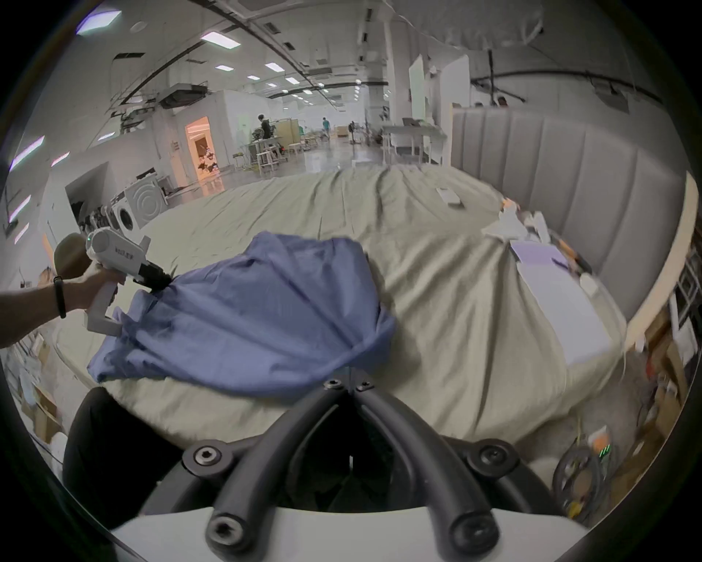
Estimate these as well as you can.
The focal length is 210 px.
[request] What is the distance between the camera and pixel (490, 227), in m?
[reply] about 0.423 m
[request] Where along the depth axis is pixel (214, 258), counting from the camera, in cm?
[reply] about 40.6 cm
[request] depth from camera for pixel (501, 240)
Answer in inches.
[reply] about 14.8 in
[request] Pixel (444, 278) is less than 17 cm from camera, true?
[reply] no
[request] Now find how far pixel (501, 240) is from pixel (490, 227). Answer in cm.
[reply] about 6.5 cm
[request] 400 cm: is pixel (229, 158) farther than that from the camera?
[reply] yes
